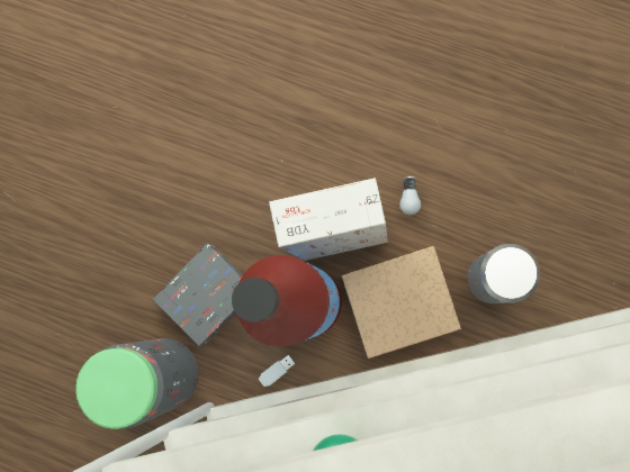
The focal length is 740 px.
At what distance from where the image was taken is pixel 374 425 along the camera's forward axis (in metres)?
0.481

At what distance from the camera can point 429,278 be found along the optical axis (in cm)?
73.5

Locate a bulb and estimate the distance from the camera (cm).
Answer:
(410, 197), 77.8 cm

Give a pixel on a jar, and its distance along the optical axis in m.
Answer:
(136,382), 0.662 m

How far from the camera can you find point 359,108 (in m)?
0.814

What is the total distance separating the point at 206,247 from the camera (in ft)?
2.591

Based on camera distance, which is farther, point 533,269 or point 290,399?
point 290,399

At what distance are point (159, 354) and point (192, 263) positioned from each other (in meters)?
0.120

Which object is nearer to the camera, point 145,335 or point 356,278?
point 356,278

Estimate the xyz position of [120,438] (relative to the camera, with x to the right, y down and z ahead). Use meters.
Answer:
(-0.210, 0.220, 0.808)

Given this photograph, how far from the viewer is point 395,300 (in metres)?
0.736

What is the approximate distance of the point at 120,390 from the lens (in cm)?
66.3

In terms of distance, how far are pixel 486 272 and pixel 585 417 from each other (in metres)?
0.326

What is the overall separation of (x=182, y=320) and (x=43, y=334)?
166mm

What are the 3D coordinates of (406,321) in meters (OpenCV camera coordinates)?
(0.091, 0.086, 0.733)

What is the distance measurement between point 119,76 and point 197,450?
1.632 ft

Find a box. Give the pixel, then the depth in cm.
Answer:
(401, 302), 73.5 cm

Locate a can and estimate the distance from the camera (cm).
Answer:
(504,274), 64.8 cm

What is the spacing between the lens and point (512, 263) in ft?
2.128

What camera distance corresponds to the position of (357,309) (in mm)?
739
